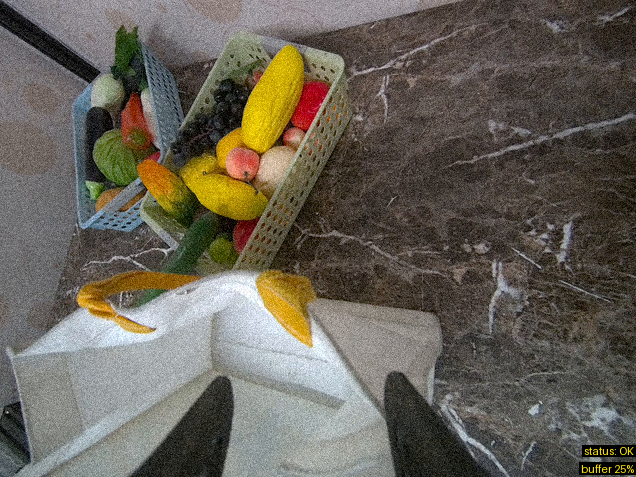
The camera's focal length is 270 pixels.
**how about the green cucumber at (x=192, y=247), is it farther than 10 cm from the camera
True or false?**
true

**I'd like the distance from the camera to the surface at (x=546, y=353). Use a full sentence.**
The z-distance from the camera to the surface at (x=546, y=353) is 26.1 cm.

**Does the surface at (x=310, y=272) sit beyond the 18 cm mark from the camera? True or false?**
true

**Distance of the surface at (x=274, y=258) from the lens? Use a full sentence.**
The range from the camera to the surface at (x=274, y=258) is 38.8 cm.

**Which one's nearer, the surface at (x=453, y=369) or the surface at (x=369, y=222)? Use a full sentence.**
The surface at (x=453, y=369) and the surface at (x=369, y=222) differ in depth, and the closer of them is the surface at (x=453, y=369).

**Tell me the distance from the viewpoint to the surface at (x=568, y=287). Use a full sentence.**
From where the picture was taken, the surface at (x=568, y=287) is about 26.4 cm away.

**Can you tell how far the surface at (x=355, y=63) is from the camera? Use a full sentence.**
From the lens, the surface at (x=355, y=63) is about 40.1 cm away.

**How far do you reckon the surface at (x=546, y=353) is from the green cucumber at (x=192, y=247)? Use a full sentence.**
The surface at (x=546, y=353) and the green cucumber at (x=192, y=247) are 38.7 cm apart.

